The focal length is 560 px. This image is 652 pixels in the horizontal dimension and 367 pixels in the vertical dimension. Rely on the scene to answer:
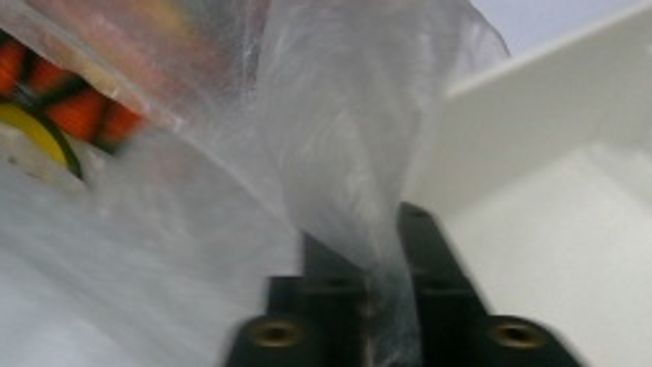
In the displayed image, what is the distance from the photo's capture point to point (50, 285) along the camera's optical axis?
0.222 metres

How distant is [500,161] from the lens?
0.236 m

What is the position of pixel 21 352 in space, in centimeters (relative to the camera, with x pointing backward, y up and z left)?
(-20.5, -6.4, 11.5)

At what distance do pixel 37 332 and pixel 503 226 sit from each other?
197 millimetres

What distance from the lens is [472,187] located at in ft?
0.778

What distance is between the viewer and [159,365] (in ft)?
0.672

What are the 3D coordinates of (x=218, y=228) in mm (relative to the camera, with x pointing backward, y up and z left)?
(-235, -19, 45)

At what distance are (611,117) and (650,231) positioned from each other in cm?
5.5

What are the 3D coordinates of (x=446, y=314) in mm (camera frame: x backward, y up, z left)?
(-79, -19, -17)

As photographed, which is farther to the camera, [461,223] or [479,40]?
[479,40]

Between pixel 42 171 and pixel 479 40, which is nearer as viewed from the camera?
pixel 42 171

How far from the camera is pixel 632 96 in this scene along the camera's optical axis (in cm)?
25.6

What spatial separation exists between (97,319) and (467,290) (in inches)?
7.00

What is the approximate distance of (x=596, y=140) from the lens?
27.5 cm

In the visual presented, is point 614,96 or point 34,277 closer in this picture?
point 34,277

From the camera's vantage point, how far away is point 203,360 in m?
0.206

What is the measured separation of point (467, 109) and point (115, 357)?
157 millimetres

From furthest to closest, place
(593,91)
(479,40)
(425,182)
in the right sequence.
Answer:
1. (479,40)
2. (593,91)
3. (425,182)

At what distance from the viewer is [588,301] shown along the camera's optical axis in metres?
0.228

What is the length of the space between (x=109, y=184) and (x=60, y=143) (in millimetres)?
28

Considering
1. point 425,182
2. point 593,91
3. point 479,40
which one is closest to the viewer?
point 425,182

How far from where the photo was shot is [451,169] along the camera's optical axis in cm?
21.7
